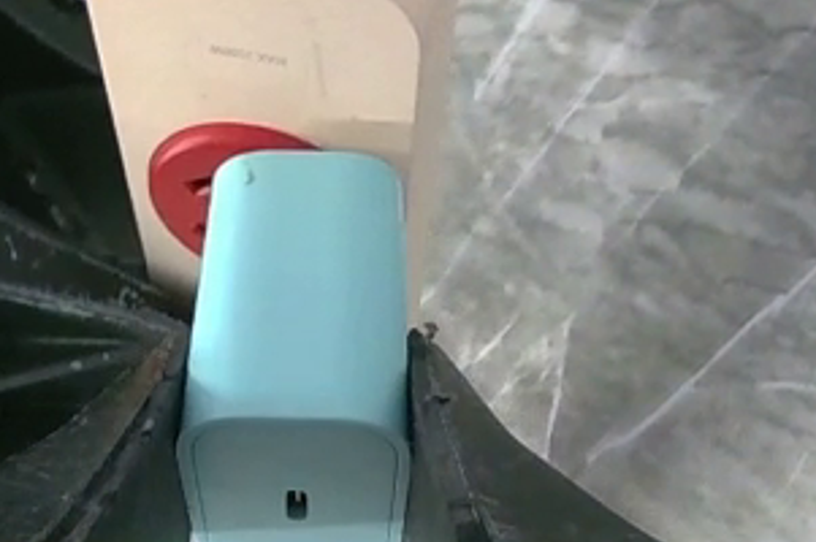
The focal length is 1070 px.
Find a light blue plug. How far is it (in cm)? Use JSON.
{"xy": [294, 448], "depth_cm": 12.3}
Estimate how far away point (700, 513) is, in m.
0.304
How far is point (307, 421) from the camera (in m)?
0.119
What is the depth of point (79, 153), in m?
0.216
